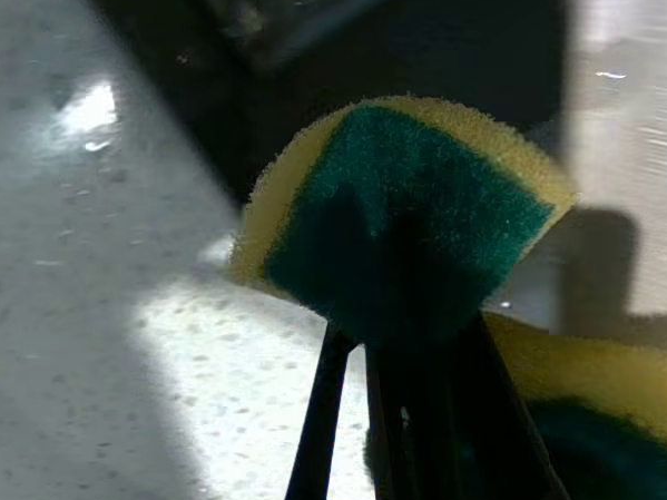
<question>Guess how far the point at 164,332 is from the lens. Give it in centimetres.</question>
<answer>Roughly 22.9 centimetres from the viewpoint.</answer>
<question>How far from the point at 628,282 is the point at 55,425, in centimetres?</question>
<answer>Roughly 20.4 centimetres in a straight line.</answer>
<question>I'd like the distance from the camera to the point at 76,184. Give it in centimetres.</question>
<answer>Looks like 20.8 centimetres.</answer>
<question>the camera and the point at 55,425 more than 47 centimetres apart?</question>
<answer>no</answer>
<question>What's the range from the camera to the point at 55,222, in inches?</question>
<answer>Around 8.3 inches.</answer>
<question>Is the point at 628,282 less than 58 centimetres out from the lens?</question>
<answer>yes</answer>
